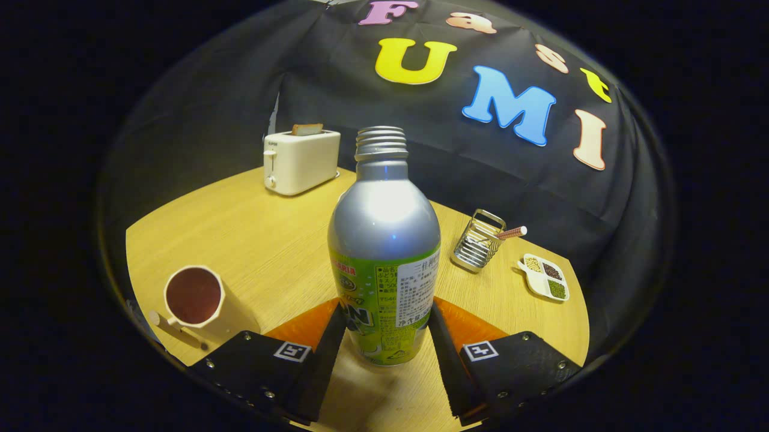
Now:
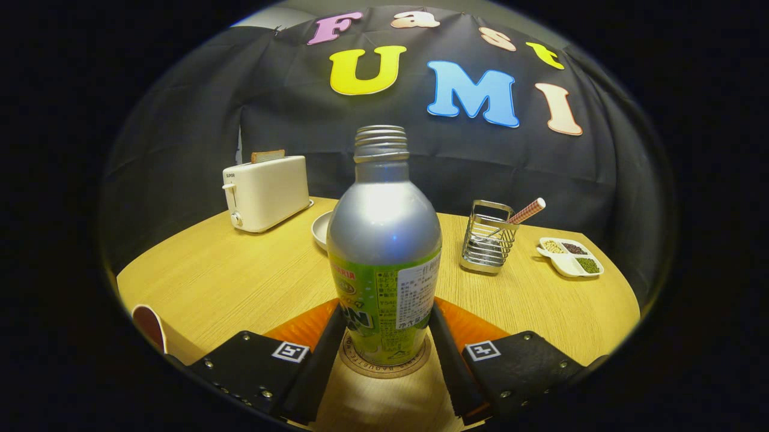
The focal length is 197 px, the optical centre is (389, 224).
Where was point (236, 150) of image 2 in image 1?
[271, 111]
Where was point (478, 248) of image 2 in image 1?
[470, 246]
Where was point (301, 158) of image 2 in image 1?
[338, 135]
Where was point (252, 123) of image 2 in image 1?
[292, 91]
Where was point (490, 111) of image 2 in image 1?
[522, 126]
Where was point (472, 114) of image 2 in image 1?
[503, 124]
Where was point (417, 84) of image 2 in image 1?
[459, 84]
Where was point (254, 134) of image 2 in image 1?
[292, 101]
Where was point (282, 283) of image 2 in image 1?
[306, 249]
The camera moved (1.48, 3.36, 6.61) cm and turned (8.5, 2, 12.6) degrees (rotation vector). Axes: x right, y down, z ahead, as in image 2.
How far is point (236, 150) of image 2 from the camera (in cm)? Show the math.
In image 1: (271, 111)
Lens distortion: too large to triangulate
Estimated depth ≈ 73.1 cm
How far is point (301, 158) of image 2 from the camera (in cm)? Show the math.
In image 1: (338, 135)
Lens distortion: too large to triangulate
Estimated depth ≈ 46.2 cm
